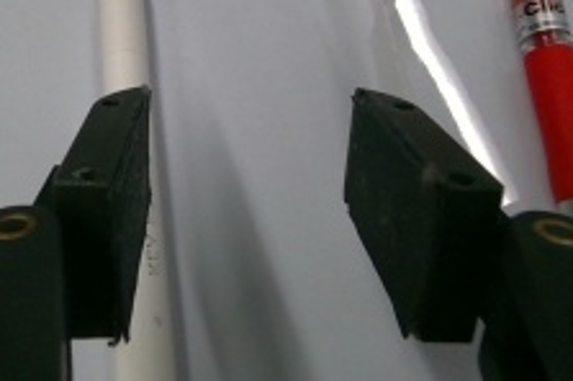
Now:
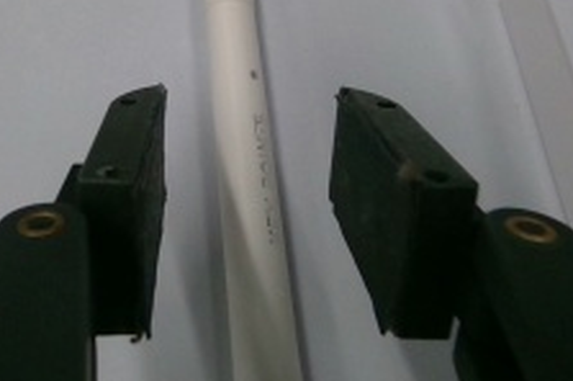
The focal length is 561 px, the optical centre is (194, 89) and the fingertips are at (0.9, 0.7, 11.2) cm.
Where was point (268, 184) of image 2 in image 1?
[151, 220]
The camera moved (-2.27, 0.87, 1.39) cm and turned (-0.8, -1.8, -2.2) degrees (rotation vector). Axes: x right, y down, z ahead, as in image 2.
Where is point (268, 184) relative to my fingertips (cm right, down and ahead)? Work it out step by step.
In image 1: (151, 220)
Lens distortion: small
Corrected for the turn = (151, 220) rotated by (0.8, 1.8, 2.2) degrees = (164, 210)
Parallax in x = 164 - 268 = -104 px
Pixels from centre = 164 - 194 = -30 px
Depth = (focal length · move right - pixels from centre · move ahead) / parallax = (561 · (-2.27) - (-30) · 1.39) / (-104) = (-1273.47 - (-41.7)) / (-104) = -1231.77 / (-104) = 11.8 cm
Right of the camera = (x - centre x) · depth / focal length = (268 - 194) · 11.8 / 561 = 1.6 cm
Down from the camera = (y - centre y) · depth / focal length = (184 - 89) · 11.8 / 561 = 2.0 cm
From the fingertips = (right, down, depth) - fingertips = (1.6, 2.0, 11.8) - (0.9, 0.7, 11.2) = (0.7, 1.3, 0.6) cm
Would closing now pinch that exact spot? maybe
